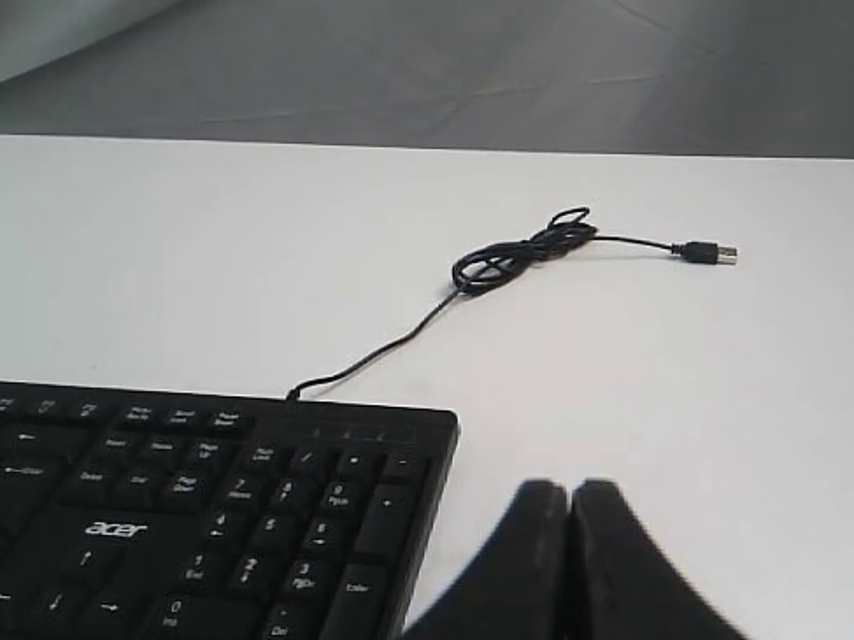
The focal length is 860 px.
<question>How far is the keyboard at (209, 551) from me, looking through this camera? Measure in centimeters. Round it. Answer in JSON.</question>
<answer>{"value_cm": 30}</answer>
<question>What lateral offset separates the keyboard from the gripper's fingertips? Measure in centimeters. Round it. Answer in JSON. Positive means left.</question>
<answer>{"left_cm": 12}</answer>
